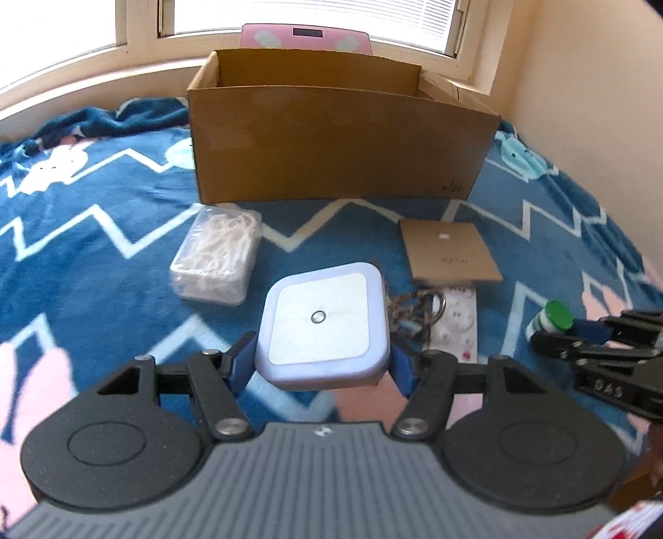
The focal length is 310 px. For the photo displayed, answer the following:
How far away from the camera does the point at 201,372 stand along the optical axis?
0.087 m

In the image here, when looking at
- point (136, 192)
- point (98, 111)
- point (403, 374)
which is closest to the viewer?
point (403, 374)

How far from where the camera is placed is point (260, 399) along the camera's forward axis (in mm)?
178

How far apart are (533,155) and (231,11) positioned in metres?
0.725

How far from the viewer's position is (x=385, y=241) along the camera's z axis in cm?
29.9

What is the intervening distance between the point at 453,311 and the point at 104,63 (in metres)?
0.790

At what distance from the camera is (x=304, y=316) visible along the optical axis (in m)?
0.143

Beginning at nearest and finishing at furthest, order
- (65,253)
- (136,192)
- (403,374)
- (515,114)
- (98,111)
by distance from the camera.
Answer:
(403,374) < (65,253) < (136,192) < (98,111) < (515,114)

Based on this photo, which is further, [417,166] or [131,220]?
[417,166]

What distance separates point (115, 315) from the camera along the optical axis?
0.662 ft

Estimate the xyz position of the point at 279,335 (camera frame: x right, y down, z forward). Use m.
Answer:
(-0.020, 0.034, 0.140)

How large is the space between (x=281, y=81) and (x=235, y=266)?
337mm

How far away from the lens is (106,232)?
0.264 m

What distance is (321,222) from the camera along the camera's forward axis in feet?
1.014

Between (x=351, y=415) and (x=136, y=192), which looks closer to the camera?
(x=351, y=415)

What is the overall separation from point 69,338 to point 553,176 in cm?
79.9

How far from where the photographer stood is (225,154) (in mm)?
271

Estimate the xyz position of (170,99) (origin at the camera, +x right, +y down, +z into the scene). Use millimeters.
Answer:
(-282, -304, 467)

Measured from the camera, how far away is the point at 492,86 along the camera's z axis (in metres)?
0.587

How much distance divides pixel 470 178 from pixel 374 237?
0.173 metres

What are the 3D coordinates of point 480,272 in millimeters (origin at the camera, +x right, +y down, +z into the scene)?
(137, 8, 243)

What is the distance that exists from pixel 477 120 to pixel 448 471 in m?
0.349

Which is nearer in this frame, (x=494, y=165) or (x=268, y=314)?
(x=268, y=314)
